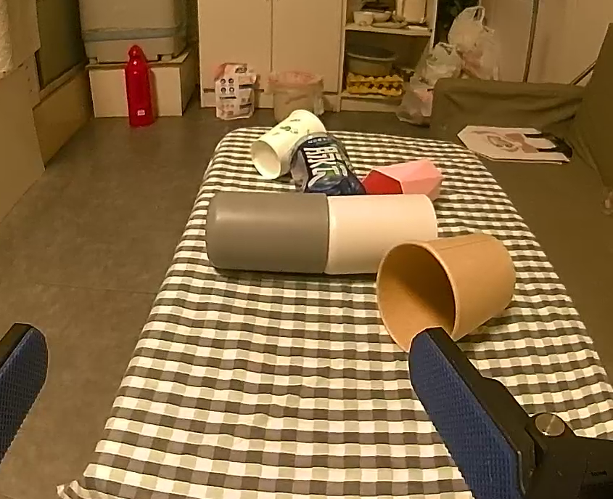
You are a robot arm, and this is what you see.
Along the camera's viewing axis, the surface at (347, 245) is 0.373 metres out.
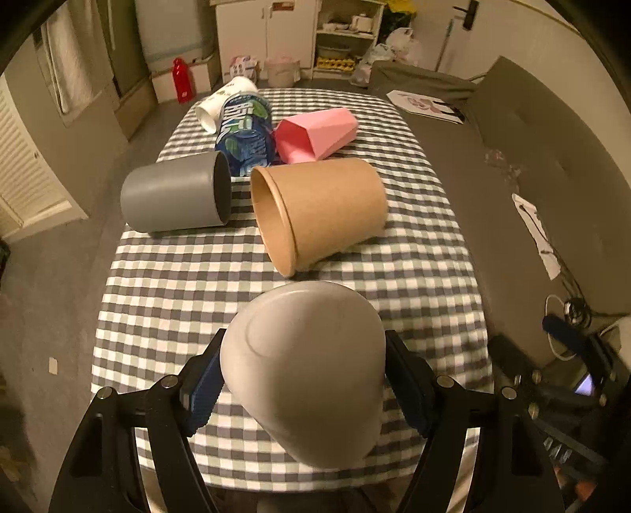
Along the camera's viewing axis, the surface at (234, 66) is 1.222 metres out.
